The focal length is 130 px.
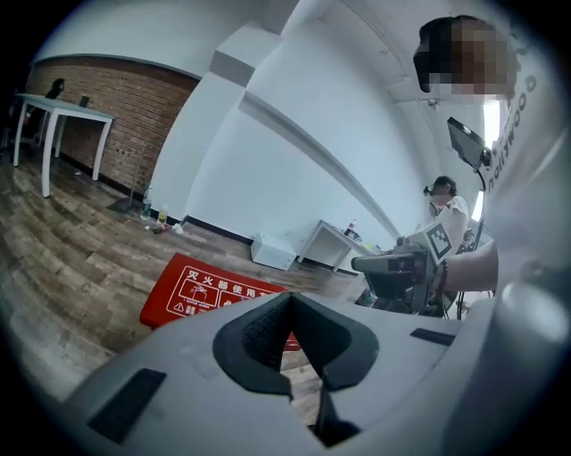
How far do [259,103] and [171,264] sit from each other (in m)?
1.513

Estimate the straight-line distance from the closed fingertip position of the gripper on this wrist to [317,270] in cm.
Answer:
215.4

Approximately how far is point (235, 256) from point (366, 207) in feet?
6.912

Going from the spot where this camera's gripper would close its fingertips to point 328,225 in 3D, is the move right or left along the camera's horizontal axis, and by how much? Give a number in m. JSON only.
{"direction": "right", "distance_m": 0.535}

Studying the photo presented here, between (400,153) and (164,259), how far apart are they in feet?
10.846

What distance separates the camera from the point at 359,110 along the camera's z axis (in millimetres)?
1271

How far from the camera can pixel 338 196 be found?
1.819 m

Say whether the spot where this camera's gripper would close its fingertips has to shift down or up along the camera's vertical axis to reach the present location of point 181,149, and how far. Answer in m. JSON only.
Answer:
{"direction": "up", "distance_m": 0.707}

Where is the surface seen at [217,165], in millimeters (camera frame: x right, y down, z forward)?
(-709, -608, 1208)

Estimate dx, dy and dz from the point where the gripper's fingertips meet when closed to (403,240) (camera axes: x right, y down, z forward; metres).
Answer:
(0.220, -0.024, 0.107)

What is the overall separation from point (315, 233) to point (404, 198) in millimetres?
2118

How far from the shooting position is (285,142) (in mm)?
1332

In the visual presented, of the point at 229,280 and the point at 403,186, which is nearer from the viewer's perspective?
the point at 229,280

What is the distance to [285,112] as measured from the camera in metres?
1.079

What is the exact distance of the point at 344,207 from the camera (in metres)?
1.930

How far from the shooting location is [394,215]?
229.8cm

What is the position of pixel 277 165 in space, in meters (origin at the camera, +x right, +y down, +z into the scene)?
(-0.116, -0.660, 1.403)

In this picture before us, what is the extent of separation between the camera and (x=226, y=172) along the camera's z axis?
126.8 cm

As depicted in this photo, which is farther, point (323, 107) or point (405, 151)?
point (405, 151)

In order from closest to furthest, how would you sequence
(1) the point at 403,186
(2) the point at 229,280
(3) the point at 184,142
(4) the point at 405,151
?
(2) the point at 229,280 < (3) the point at 184,142 < (4) the point at 405,151 < (1) the point at 403,186

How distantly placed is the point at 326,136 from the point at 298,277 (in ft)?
5.526

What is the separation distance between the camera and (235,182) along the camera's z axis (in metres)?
1.341

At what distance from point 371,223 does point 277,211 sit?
1821mm

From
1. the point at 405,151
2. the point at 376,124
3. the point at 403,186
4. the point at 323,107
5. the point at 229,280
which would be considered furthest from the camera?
the point at 403,186

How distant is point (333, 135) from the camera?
132.3 cm

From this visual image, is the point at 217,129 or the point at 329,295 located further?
the point at 329,295

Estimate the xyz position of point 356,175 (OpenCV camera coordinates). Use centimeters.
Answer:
(91.6, -67.3, 162.8)
